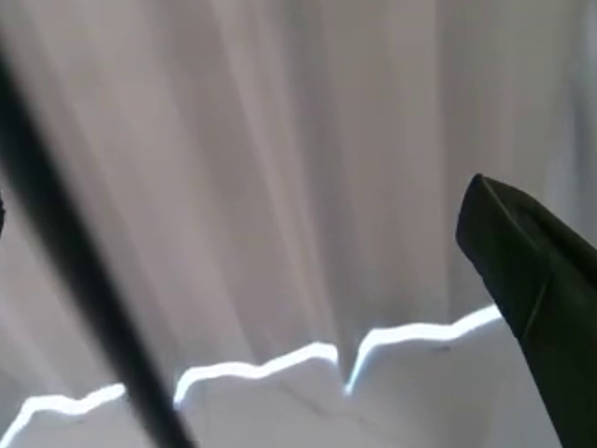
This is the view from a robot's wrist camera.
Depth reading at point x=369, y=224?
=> 1.14 m.
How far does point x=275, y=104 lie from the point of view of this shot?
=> 0.92 m.
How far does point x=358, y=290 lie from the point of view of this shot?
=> 1.22 m.
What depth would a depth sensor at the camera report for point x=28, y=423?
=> 1.32 m.
